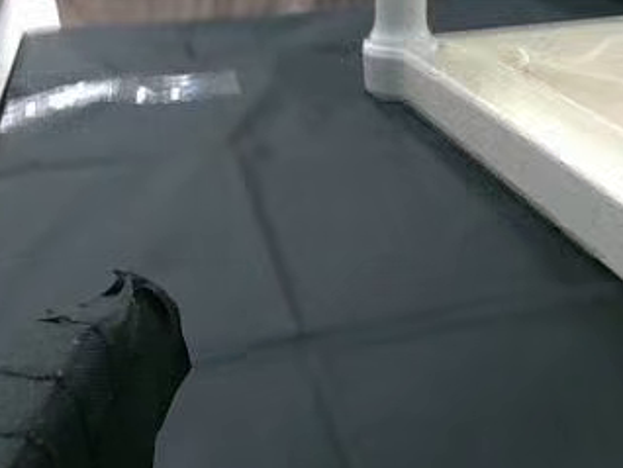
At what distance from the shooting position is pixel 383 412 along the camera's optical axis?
28.9 cm

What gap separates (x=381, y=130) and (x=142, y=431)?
0.449 metres

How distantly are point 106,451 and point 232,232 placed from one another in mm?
334

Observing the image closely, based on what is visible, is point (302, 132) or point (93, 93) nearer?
point (302, 132)

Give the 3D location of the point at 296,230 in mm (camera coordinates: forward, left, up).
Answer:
(412, 7, 2)

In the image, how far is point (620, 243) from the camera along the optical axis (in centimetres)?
35.3

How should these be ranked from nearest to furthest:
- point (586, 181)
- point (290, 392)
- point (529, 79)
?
1. point (290, 392)
2. point (586, 181)
3. point (529, 79)

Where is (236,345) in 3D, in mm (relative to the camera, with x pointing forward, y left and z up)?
(330, 30, -46)

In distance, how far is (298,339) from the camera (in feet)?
1.083

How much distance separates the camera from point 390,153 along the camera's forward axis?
0.494 m

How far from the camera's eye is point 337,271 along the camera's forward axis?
37.5 centimetres

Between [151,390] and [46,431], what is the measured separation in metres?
0.025

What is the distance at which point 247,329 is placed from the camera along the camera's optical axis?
0.339 m

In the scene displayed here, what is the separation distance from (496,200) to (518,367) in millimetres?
145

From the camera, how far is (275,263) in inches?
15.17

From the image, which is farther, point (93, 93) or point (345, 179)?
point (93, 93)

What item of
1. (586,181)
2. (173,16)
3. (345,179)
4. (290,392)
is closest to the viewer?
(290,392)

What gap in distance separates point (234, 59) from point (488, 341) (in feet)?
1.398

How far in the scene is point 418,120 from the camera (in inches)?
21.27

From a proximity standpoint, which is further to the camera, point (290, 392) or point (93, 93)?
point (93, 93)

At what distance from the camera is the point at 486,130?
46.8cm

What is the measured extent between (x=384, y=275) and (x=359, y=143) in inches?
6.19

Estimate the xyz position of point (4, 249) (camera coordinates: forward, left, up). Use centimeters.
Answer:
(41.1, 15.1, -0.8)
